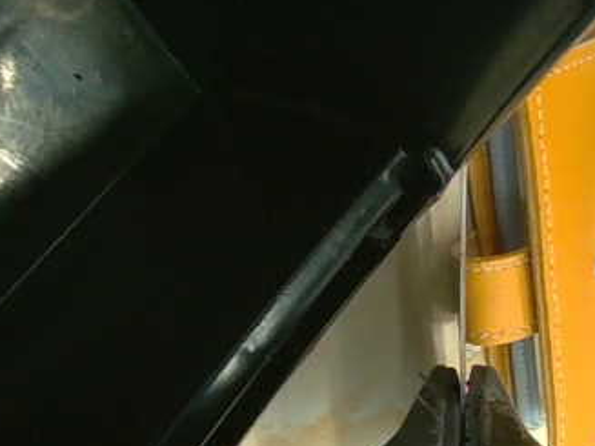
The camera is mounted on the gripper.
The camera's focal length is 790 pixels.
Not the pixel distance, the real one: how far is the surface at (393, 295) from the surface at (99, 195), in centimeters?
Best guess: 7.0 cm.
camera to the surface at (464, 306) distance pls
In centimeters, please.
16.9 cm from the camera.
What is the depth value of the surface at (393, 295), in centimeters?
That's 17.1 cm.
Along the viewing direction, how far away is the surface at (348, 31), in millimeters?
Close to 93 mm.
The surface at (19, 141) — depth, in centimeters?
About 11.9 cm from the camera.
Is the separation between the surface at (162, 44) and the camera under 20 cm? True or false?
True
